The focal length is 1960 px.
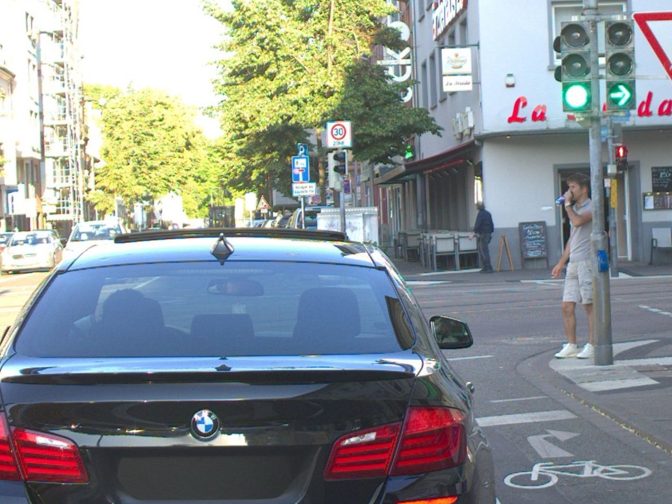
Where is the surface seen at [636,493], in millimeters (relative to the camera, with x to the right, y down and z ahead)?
(1587, 1265, 10364)

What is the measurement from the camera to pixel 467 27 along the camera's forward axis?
5415cm

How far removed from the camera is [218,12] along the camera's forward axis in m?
50.1

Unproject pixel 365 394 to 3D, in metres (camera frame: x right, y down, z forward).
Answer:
(0.09, 0.41, 5.74)

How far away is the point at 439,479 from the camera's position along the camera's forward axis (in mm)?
5898

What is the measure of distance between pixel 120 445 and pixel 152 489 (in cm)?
17

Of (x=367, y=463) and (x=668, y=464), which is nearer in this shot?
(x=367, y=463)

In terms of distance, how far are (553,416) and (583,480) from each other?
10.6 ft

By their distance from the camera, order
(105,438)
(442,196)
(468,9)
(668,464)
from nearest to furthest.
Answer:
1. (105,438)
2. (668,464)
3. (468,9)
4. (442,196)

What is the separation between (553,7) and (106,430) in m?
42.0

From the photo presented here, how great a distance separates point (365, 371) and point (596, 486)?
16.7ft

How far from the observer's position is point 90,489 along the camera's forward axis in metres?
5.78

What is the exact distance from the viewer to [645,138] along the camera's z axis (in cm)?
4682

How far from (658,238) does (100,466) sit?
4203 centimetres

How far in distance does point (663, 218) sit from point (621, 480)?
3670cm

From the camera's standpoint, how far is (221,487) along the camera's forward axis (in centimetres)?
577

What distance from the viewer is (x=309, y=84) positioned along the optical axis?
5120 cm

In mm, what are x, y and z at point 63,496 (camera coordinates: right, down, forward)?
(-794, 708, 5717)

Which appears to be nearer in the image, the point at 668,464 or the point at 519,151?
the point at 668,464

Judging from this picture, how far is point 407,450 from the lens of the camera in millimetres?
5763

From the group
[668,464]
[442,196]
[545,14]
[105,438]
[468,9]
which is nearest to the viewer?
[105,438]

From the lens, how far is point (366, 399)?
19.0 feet

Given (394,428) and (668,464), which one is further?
(668,464)
